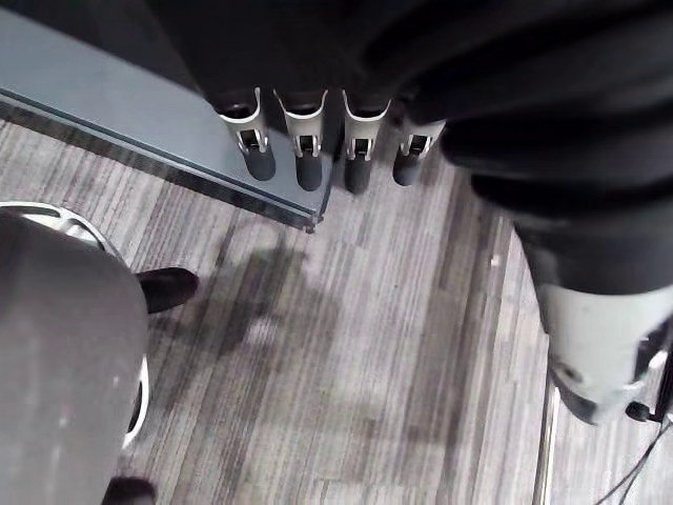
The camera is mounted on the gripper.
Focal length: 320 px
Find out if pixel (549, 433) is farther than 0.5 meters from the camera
yes

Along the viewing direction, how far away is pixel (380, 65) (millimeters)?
about 65 millimeters

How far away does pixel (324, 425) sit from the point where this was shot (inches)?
about 24.7 inches

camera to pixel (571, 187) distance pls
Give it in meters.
about 0.066 meters

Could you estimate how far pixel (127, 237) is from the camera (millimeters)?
about 536 millimeters

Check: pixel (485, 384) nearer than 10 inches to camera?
no

